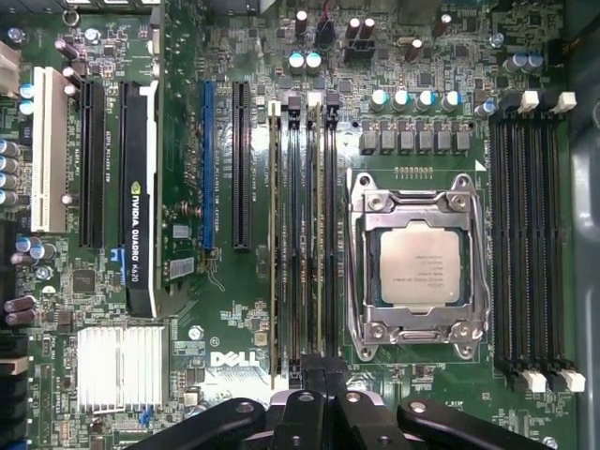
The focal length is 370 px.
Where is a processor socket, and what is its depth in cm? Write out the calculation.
Position in the image: (417, 262)
Opposite edges: (345, 265), (484, 262)
Size in pixels = sqrt((484 - 345)^2 + (265 - 262)^2) = 139 px
Physical size ≈ 7.6 cm
Distance from the camera = focal length * physical size / size in pixels = 370 * 7.6 / 139 = 20.2 cm
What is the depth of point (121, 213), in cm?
19.2
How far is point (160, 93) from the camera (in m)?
0.136
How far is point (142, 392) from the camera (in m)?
0.193
